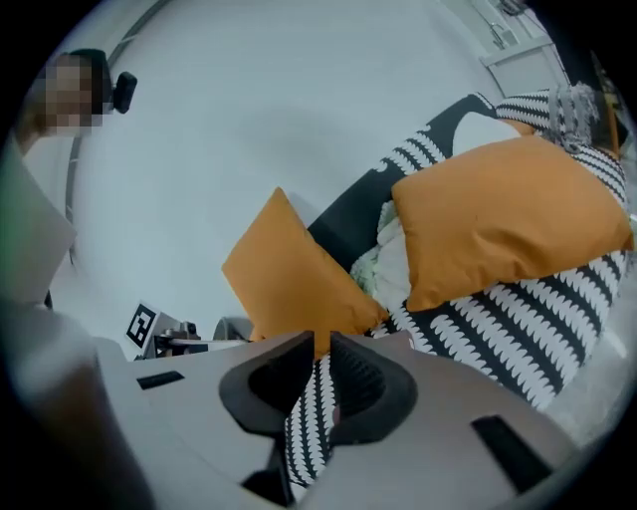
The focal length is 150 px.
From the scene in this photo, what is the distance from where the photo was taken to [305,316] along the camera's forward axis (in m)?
0.380

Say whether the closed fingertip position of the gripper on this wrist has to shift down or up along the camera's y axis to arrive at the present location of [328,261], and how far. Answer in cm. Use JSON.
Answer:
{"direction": "up", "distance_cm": 4.2}

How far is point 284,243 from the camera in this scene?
405 mm

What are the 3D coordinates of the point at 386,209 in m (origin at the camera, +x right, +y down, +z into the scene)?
(0.209, -0.152, 0.448)

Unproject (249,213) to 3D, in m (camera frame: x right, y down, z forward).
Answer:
(-0.289, -0.174, 0.554)

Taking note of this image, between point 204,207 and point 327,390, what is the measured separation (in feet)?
2.599

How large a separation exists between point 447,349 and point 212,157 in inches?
35.90

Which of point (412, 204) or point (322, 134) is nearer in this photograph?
point (412, 204)

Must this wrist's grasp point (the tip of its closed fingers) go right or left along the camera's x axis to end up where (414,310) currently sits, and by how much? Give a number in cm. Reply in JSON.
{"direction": "right", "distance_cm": 17.7}

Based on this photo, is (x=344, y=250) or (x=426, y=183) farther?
(x=344, y=250)

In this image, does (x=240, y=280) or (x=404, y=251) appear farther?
(x=240, y=280)

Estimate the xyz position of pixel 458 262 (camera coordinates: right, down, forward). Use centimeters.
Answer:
(20.8, 0.8, 18.1)

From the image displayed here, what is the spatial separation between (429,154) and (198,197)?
0.919 m

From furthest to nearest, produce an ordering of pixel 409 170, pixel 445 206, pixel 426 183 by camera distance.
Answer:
pixel 409 170
pixel 426 183
pixel 445 206

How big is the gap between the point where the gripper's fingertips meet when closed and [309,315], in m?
0.289

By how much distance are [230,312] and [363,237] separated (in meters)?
0.823

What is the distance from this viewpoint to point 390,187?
1.498 feet

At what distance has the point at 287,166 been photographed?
497 mm

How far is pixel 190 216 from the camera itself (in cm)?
52.8

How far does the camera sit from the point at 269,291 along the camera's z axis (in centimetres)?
42.6

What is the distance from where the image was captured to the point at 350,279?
1.216ft

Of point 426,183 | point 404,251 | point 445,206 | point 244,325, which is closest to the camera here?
point 445,206

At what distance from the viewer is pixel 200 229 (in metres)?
0.557

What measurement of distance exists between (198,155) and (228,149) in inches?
5.63

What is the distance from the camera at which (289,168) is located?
0.501 metres

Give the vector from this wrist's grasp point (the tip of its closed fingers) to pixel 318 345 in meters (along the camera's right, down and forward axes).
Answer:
(-0.001, 0.194, 0.279)

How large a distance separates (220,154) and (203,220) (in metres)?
0.283
